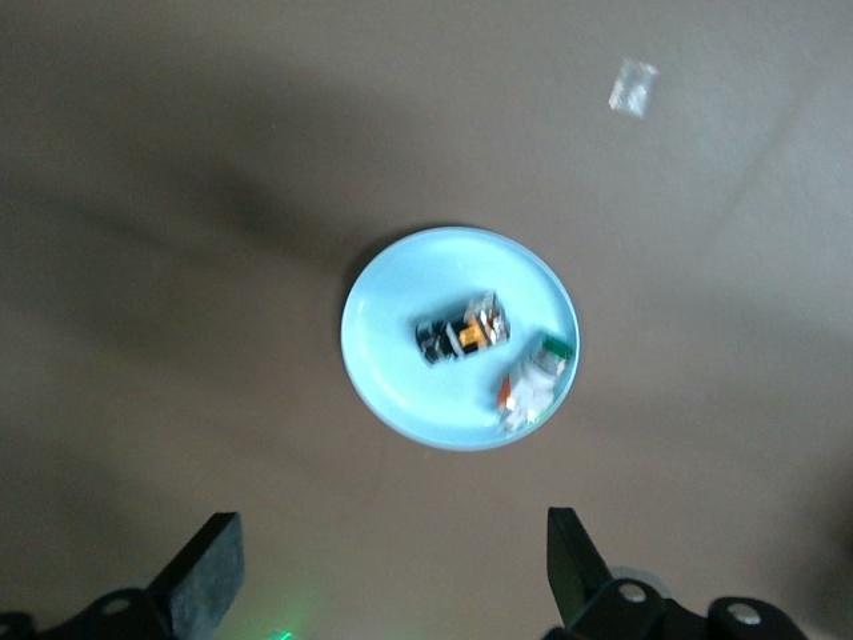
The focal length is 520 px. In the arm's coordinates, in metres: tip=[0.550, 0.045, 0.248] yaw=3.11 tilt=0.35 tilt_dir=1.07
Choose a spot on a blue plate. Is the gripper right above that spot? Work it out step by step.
Blue plate: pixel (443, 406)
Going straight down, the gripper lands at: (469, 280)
Gap right in the picture ≈ -0.022 m
Gap up in the picture ≈ -0.111 m
Picture right, in the arm's axes = (cos(yaw), sin(yaw)) = (cos(3.11), sin(3.11)) = (-1.000, 0.032)
Picture up, in the arm's axes = (-sin(yaw), cos(yaw)) = (-0.032, -1.000)
Move = gap right · picture right + gap up · picture up = -0.022 · (-1.000, 0.032) + (-0.111) · (-0.032, -1.000) = (0.026, 0.110) m
New position = tip + move = (0.550, 0.045) + (0.026, 0.110) = (0.576, 0.155) m
Length of the move = √(0.026² + 0.110²) = 0.113 m
Lined up (within 0.02 m)? 0.113 ≥ 0.02, so no
